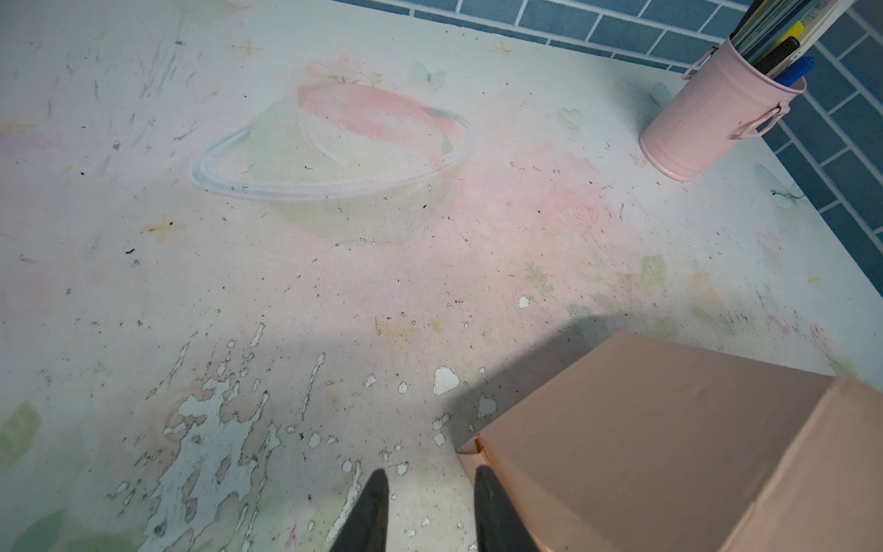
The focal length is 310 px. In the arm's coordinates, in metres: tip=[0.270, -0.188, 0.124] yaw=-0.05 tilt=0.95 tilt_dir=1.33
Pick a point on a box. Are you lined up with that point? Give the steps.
Box: at (669, 454)
Where the gripper would land, going straight down: (378, 474)
Gap right in the image ≈ 0.116 m
Gap up in the image ≈ 0.007 m
Image right, in the arm's axes = (cos(yaw), sin(yaw)) = (cos(-0.05), sin(-0.05)) = (0.999, -0.050)
Image up, in the arm's axes = (-sin(yaw), cos(yaw)) = (0.050, 0.999)
Move = gap right × image right + gap up × image up = 0.116 × (0.999, -0.050) + 0.007 × (0.050, 0.999) = (0.116, 0.001) m
Goal = tip + move = (0.270, -0.188) + (0.116, 0.001) = (0.386, -0.187) m
Distance to move = √(0.116² + 0.001²) = 0.116 m
Lined up (within 0.02 m)? 0.116 ≥ 0.02, so no
